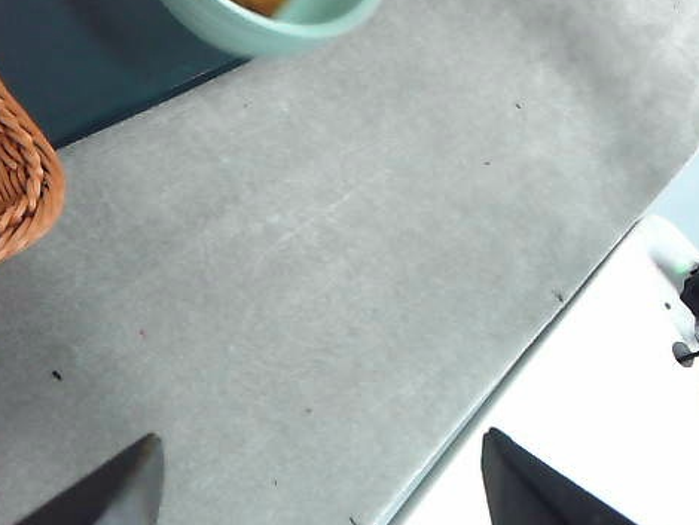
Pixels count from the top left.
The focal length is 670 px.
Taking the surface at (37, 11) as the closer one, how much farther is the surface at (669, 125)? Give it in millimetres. ~246 millimetres
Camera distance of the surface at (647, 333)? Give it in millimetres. ~484 millimetres
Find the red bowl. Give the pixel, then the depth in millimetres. no red bowl in view
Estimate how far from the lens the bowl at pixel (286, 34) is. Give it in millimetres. ~344 millimetres
